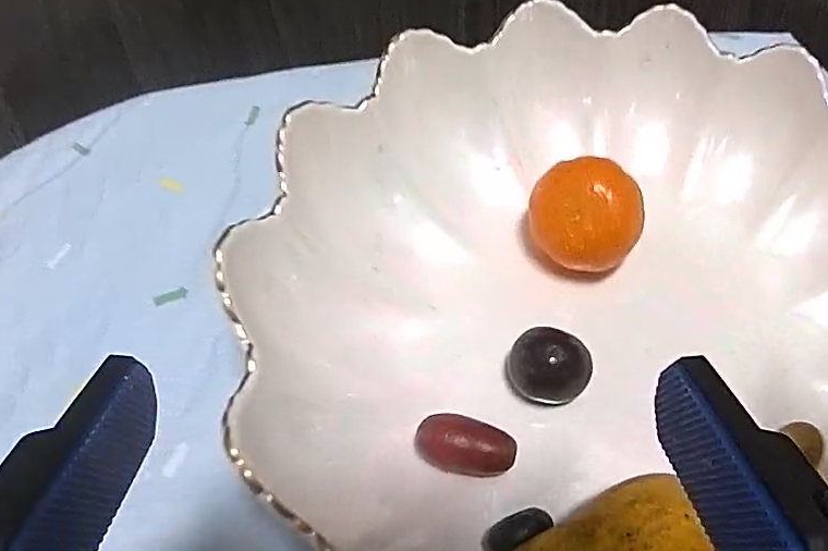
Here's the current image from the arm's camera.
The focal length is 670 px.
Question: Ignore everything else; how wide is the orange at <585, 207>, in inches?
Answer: 1.8 in

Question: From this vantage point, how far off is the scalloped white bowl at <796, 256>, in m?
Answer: 0.254 m

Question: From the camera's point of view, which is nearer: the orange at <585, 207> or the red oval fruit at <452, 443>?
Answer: The red oval fruit

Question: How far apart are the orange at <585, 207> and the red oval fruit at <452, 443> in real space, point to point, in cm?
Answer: 10.2 cm

